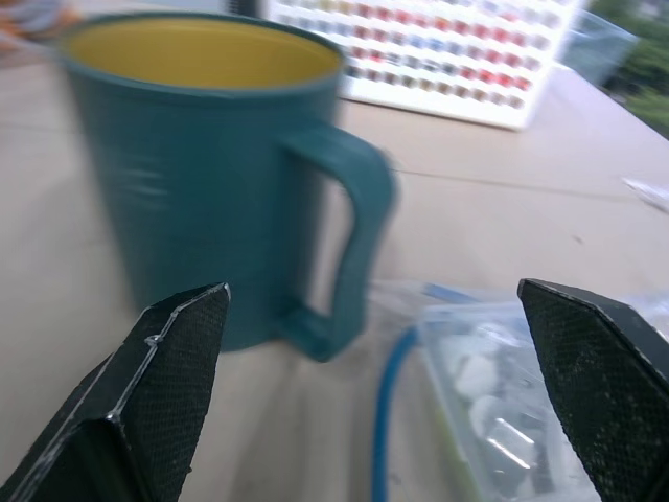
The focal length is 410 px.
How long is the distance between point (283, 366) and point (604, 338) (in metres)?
0.098

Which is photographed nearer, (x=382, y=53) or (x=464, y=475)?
(x=464, y=475)

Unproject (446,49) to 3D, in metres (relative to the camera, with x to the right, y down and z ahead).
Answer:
(0.092, -0.158, 0.321)

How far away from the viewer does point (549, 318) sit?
8.6 cm

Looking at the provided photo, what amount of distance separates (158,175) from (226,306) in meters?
0.037

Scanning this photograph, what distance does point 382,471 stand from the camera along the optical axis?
0.384 feet

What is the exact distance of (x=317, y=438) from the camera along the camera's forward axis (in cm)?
12.3

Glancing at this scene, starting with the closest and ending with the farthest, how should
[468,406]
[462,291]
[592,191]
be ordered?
[468,406], [462,291], [592,191]

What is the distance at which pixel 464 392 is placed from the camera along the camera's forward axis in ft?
0.434

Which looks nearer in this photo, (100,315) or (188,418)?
(188,418)

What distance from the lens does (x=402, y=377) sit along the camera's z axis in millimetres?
141

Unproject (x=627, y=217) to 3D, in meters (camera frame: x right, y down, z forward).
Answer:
(0.193, -0.022, 0.264)

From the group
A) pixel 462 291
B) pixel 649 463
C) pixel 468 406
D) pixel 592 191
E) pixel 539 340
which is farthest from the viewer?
pixel 592 191

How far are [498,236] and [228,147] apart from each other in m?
0.168

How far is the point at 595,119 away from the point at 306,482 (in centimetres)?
45.0

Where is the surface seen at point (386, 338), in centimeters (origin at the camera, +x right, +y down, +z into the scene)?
(2.1, 3.2, 15.2)

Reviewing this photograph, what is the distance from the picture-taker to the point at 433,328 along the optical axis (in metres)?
0.147

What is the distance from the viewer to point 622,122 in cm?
41.6

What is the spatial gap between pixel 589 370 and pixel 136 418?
0.245 feet

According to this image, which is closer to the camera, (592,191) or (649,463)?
(649,463)

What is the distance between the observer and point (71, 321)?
0.144 meters

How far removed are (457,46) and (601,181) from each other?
149 mm

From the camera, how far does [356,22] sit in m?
0.319
